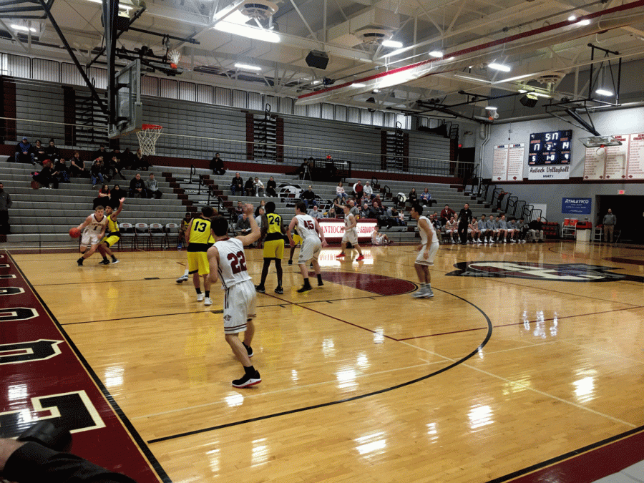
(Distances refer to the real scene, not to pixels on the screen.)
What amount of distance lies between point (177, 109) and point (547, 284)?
761 inches

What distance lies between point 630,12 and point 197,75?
16432 millimetres

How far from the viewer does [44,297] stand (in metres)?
7.98

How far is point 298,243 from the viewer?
15805 mm

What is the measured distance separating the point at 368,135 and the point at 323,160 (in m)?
4.39

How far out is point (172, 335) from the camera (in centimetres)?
611

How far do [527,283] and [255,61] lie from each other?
1439 cm

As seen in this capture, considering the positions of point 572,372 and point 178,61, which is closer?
point 572,372

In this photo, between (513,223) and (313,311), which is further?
(513,223)

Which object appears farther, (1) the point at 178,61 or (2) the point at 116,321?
(1) the point at 178,61

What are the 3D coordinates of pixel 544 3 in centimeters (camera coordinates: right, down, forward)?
(608, -652, 1345)

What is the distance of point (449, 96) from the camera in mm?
25172

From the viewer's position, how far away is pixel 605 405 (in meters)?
4.19

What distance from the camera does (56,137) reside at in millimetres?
20875

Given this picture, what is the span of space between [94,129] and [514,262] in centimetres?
1801

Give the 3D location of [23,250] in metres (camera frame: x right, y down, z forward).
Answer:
(-8.72, 0.25, 14.35)

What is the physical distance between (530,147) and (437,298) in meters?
22.4

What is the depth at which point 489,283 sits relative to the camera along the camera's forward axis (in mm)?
10797

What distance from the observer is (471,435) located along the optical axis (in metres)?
3.58

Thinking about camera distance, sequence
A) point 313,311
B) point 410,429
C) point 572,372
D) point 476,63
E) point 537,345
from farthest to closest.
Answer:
1. point 476,63
2. point 313,311
3. point 537,345
4. point 572,372
5. point 410,429

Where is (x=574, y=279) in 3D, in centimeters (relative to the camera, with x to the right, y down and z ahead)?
(605, 91, 1176)

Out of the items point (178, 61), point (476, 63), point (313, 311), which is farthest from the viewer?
point (178, 61)

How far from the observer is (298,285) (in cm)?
995
